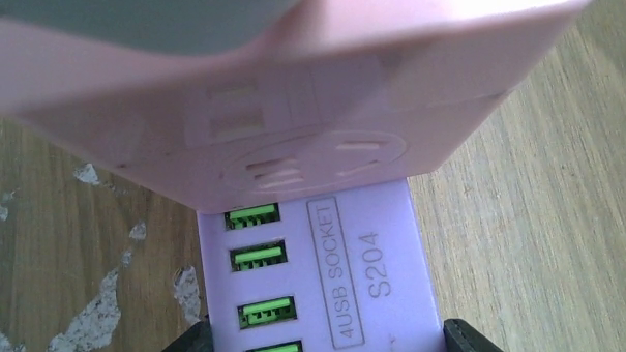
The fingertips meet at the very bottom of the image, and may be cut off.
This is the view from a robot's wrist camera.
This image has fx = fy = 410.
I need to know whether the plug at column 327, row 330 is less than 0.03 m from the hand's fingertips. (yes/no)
Yes

